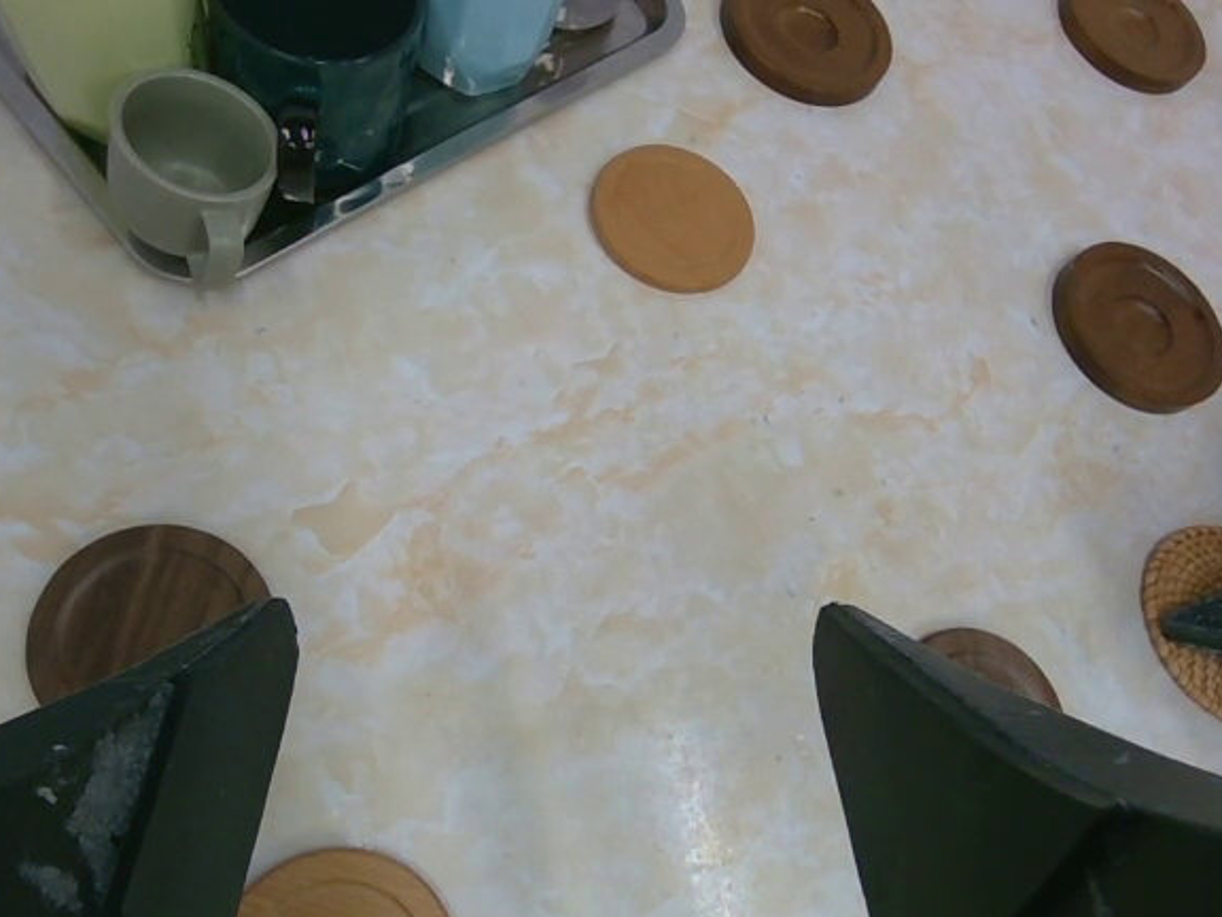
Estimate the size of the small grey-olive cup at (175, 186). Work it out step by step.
Physical size ≈ 7.5 cm
Opposite edges: (151, 247), (218, 80)
Apparent size = √((218 - 151)² + (247 - 80)²) = 180 px
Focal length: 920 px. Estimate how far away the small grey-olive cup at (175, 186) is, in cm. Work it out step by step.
Depth = focal length · physical size / apparent size = 920 · 7.5 / 180 = 38.3 cm
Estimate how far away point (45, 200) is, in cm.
40.7
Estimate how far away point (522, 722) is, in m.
0.375
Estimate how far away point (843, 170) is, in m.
0.530
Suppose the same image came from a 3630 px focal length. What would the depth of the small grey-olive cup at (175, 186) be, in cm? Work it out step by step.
Depth = focal length · physical size / apparent size = 3630 · 7.5 / 180 = 151.2 cm
